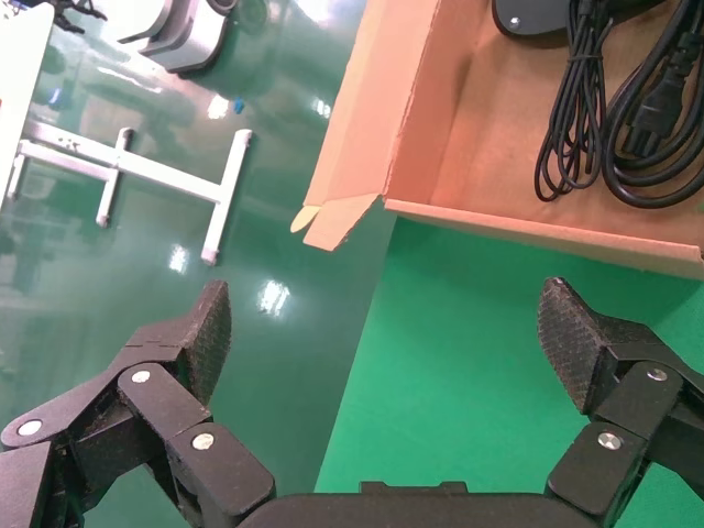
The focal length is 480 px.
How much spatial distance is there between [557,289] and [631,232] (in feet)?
0.53

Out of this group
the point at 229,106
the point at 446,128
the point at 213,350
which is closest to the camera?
the point at 213,350

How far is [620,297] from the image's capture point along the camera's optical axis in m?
0.27

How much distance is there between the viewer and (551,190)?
295 millimetres

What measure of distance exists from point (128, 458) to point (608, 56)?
0.32 m

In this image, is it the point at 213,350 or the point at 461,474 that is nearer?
the point at 213,350

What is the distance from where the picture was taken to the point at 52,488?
83 millimetres

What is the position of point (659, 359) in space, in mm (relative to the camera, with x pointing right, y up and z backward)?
(72, -22, -110)

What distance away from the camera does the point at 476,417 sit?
31.3cm

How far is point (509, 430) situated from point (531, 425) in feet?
0.05

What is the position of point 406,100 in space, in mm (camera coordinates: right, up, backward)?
(36, 109, -320)

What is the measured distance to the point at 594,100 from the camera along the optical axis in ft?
0.85

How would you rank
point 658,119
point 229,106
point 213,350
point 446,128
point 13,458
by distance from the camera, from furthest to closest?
1. point 229,106
2. point 446,128
3. point 658,119
4. point 213,350
5. point 13,458

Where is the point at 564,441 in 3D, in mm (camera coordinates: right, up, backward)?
(124, -104, -275)

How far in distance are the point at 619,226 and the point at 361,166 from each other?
23.3cm

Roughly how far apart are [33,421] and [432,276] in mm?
287

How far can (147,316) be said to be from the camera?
2.06 m

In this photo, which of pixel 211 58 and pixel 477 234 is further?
pixel 211 58

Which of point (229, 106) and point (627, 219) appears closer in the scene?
point (627, 219)

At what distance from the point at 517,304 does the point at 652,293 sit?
0.250 ft

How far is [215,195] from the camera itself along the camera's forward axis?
6.168 ft

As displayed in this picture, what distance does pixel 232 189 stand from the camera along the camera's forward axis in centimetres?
186.4

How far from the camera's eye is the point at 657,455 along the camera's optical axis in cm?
10.3
